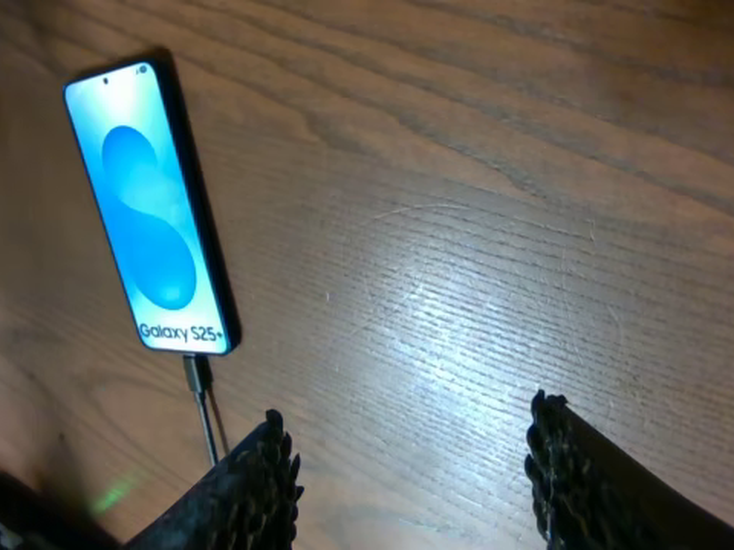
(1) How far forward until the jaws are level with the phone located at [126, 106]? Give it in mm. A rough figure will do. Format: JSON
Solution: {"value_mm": 186}
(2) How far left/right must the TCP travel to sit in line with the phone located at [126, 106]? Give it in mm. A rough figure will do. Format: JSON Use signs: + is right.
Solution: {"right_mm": -136}
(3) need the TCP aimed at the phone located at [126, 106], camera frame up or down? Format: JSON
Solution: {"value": "up"}
